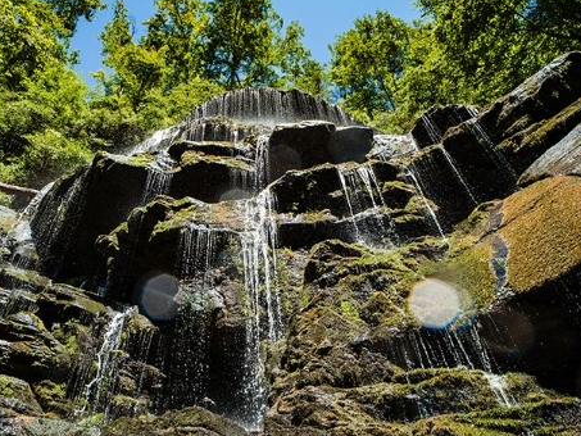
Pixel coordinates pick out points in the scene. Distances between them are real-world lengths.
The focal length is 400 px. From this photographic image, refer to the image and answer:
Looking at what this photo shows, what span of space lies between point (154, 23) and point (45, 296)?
82.1 feet

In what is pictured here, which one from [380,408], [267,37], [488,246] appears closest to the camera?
[380,408]

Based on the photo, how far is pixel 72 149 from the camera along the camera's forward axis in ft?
56.9

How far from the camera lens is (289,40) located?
98.8 ft

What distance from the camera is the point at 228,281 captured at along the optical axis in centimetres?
838

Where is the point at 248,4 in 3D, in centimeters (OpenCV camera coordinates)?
(-301, -1501, 2659)

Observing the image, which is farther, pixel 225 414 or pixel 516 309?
pixel 225 414

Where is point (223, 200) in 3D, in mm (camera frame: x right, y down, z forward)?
(-1983, -543, 11533)

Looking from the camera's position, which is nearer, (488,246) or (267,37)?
(488,246)

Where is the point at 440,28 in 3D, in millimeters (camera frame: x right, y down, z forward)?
(5875, -7522, 15658)

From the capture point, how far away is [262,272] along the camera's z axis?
337 inches

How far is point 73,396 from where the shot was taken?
21.8ft

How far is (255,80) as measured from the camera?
29022 mm

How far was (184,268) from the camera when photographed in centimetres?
866

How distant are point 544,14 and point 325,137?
841cm

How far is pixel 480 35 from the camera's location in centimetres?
1391

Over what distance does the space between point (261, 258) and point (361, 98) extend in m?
23.2

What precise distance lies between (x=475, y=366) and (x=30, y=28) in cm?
1635

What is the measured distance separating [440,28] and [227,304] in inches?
548

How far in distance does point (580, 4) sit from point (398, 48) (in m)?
17.4

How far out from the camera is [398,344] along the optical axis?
5300 mm

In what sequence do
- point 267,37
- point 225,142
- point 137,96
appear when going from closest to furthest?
point 225,142
point 137,96
point 267,37
